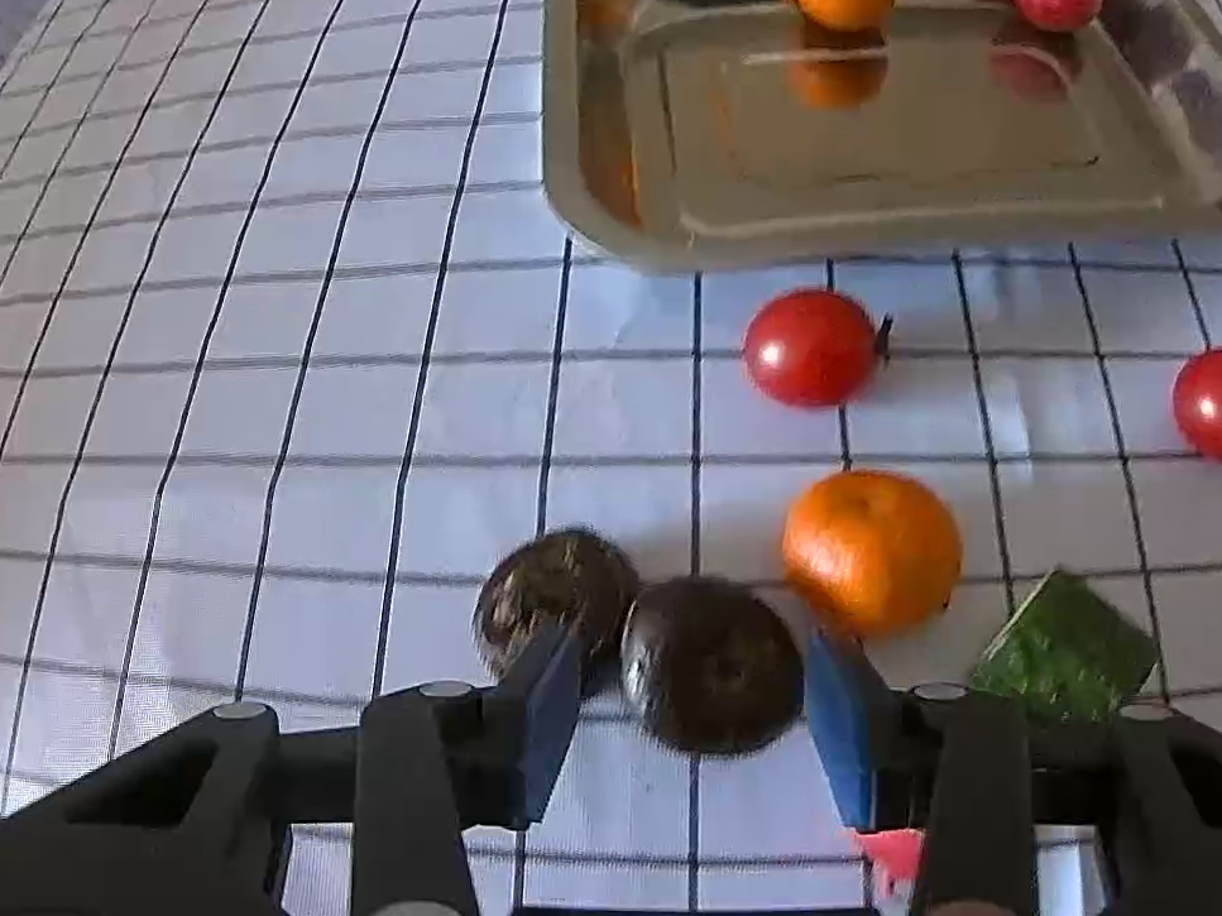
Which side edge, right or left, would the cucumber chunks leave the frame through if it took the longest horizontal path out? left
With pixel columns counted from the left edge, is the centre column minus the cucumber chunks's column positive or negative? negative
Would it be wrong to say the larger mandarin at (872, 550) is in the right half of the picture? no
